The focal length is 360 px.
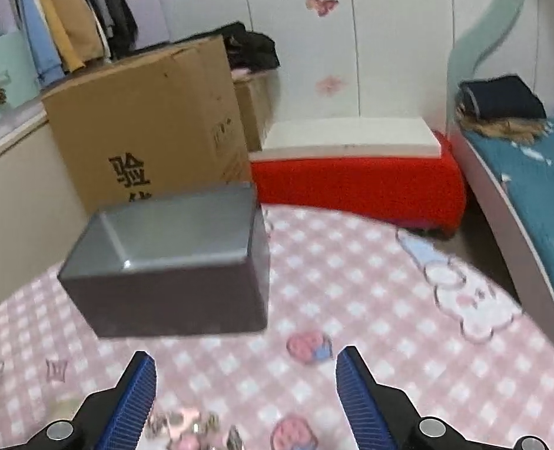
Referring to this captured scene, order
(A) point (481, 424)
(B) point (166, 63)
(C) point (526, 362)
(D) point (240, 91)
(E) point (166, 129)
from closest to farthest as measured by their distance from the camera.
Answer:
1. (A) point (481, 424)
2. (C) point (526, 362)
3. (B) point (166, 63)
4. (E) point (166, 129)
5. (D) point (240, 91)

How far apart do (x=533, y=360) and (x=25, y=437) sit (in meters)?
0.37

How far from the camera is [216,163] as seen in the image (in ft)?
3.03

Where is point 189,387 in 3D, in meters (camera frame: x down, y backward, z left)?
(0.108, -0.219, 0.057)

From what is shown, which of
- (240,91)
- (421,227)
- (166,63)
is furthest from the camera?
(421,227)

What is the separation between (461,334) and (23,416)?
1.098 feet

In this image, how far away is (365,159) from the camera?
1.23 meters

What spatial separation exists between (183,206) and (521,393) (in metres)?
0.29

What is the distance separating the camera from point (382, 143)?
122.5 cm

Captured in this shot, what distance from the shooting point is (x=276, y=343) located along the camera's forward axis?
0.796 feet

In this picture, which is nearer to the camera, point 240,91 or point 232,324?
point 232,324

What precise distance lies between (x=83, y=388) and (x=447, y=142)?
59.43 inches

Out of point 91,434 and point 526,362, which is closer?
point 91,434

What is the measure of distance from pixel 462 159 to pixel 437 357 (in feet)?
4.11

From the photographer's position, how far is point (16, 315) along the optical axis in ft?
0.98

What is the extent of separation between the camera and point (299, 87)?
1.46m

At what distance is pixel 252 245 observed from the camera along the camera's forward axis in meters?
0.23

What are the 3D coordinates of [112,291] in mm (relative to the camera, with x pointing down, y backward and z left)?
(44, -228, 112)

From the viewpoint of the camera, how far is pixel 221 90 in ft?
3.16

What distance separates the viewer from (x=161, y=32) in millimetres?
1306

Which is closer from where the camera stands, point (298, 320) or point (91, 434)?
point (91, 434)

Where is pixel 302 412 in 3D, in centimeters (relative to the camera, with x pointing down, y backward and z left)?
(11.1, -19.8, -1.7)

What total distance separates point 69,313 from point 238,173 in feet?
2.76
